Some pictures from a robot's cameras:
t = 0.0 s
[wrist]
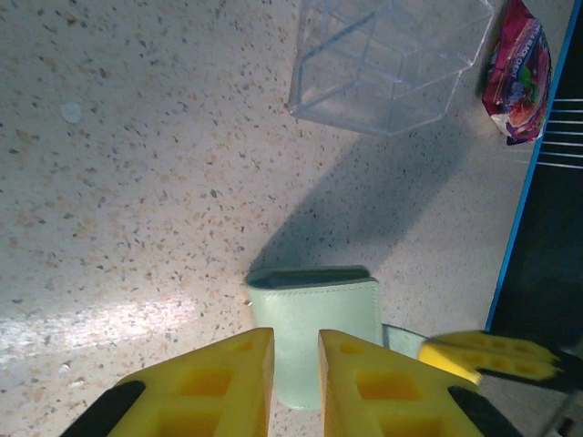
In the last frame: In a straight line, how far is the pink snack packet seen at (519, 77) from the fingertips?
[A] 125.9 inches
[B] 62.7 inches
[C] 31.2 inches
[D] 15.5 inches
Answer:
[D]
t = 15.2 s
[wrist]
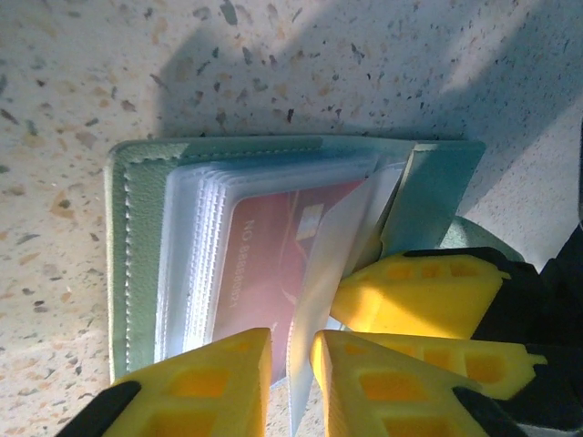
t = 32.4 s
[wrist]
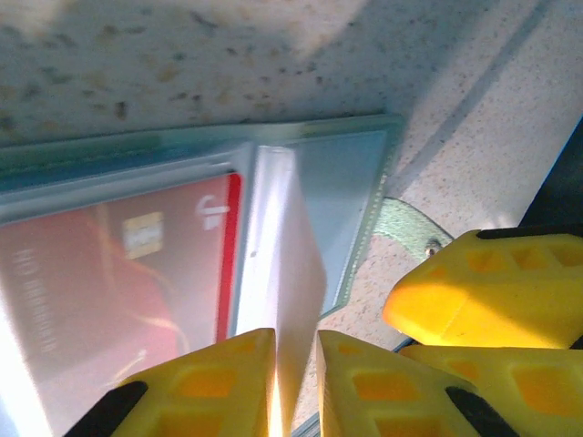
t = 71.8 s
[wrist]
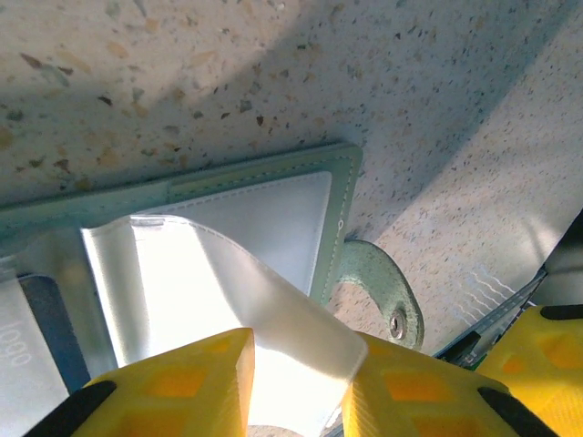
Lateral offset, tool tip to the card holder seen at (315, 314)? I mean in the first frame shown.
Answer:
0.4 inches right.
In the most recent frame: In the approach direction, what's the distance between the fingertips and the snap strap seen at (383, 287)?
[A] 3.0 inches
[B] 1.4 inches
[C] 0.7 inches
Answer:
[B]
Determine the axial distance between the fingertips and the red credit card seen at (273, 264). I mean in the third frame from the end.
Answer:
0.6 inches.
